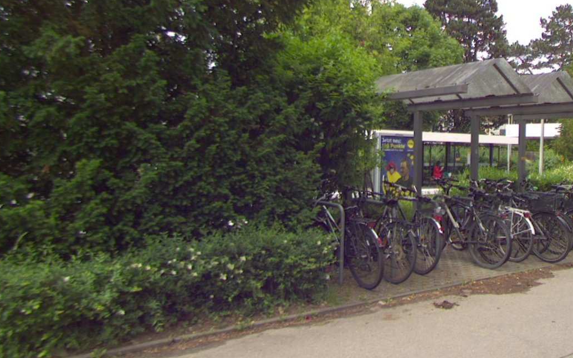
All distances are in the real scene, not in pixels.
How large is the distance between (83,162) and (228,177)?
1.30 meters

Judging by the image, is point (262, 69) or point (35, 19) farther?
point (262, 69)

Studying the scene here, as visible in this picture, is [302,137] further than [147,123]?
Yes

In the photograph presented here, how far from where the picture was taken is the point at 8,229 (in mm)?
4594

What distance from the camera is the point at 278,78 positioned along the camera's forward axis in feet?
19.6

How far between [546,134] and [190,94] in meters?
17.8

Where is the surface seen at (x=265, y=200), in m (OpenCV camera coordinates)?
(-0.19, 0.20, 5.59)

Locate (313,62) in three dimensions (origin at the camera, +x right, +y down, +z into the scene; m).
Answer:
(0.36, -1.45, 7.10)

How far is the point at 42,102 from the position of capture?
4642 mm

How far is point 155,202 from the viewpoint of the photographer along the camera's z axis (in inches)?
196

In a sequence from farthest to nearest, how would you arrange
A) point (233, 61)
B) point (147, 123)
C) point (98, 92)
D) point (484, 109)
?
point (484, 109)
point (233, 61)
point (147, 123)
point (98, 92)

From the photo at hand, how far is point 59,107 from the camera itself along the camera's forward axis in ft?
15.6

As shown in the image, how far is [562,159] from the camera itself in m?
15.0

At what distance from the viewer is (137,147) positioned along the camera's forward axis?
4930mm

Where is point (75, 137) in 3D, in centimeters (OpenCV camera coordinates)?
(-170, -34, 481)

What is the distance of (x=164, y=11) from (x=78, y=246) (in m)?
1.96

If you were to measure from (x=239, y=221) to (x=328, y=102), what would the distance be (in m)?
2.21

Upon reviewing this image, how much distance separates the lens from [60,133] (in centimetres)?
484

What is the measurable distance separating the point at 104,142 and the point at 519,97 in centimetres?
540

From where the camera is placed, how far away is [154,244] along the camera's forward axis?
491 centimetres

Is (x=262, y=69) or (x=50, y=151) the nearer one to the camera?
(x=50, y=151)

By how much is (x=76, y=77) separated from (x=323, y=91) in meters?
3.18

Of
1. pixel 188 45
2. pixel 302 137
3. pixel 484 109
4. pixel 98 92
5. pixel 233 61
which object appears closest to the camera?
pixel 98 92
